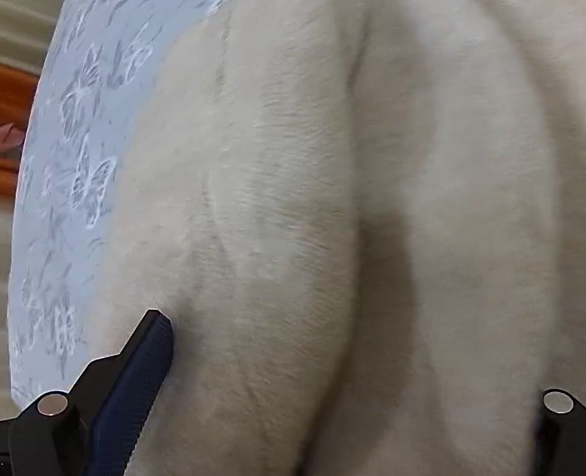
Q1. Taking the spot at (x=69, y=231) as the closer one, how much farther is the spot at (x=25, y=375) in cm?
A1. Approximately 9.8 cm.

Q2. Find the depth of the spot at (x=70, y=121). Measure in cm.
A2. Approximately 51.6 cm.

Q3. Estimate depth: the spot at (x=68, y=68). Measure in cm.
A3. Approximately 60.0 cm.

Q4. I'd like the distance from the camera to the spot at (x=174, y=14). Measure in cm.
A4. Approximately 36.1 cm.

Q5. Let me know the depth of the spot at (x=59, y=125). Measure in cm.
A5. Approximately 55.7 cm.

Q6. I'm wondering how far the spot at (x=59, y=125) is from the spot at (x=68, y=68). Measure in cm.
A6. Approximately 12.1 cm.

Q7. How far is the spot at (x=32, y=271) from me, looking through this camera in cm?
A7. Approximately 54.9 cm.

